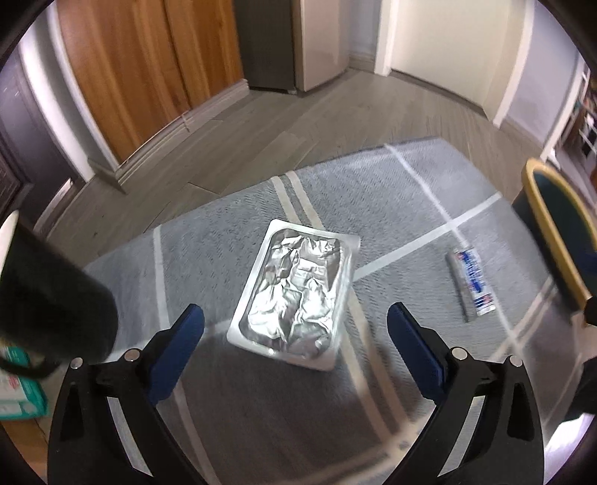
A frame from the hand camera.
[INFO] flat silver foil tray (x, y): <295, 291>
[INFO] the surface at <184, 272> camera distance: 156mm.
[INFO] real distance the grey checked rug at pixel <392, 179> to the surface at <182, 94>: 693mm.
